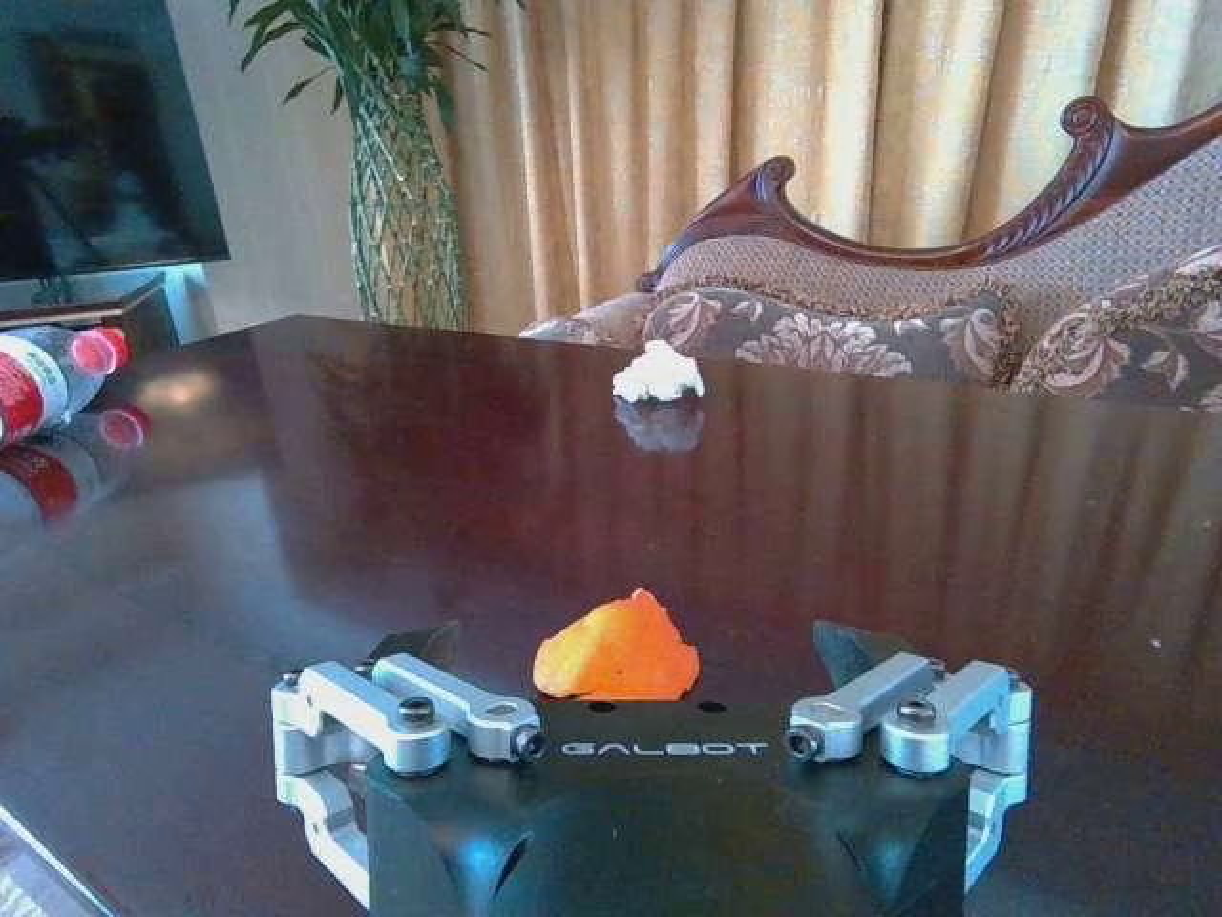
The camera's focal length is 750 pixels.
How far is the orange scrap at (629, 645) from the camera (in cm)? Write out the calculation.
Actual size ≈ 4.8 cm
Endpoints: (539, 645), (694, 645)
Apparent size = 694 - 539 = 155 px
Depth = focal length · actual size / apparent size = 750 · 4.8 / 155 = 23.2 cm
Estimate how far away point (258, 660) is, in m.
0.258
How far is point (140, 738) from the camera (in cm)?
22.8
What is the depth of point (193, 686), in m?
0.248
